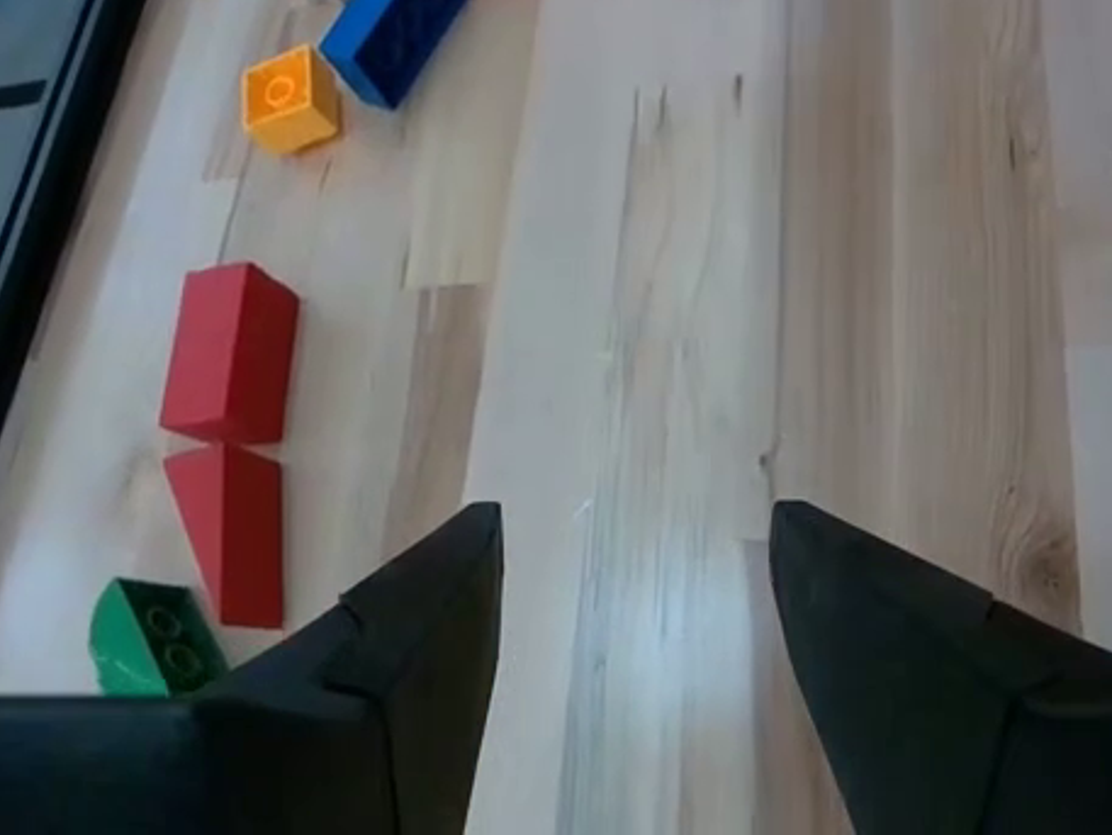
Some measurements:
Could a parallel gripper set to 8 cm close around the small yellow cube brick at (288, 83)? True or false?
true
